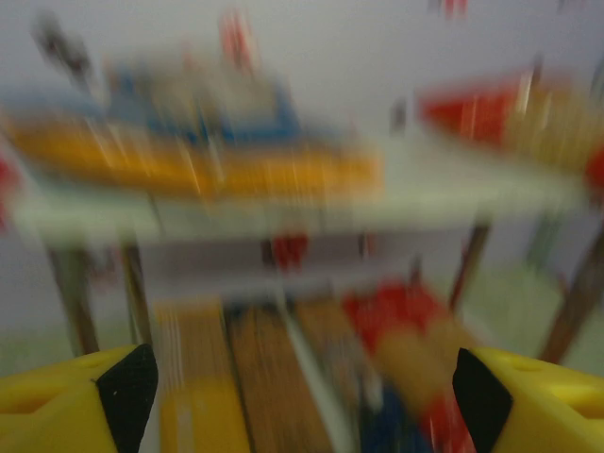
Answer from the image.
The shelf leg at 583,296 is positioned to the gripper's right.
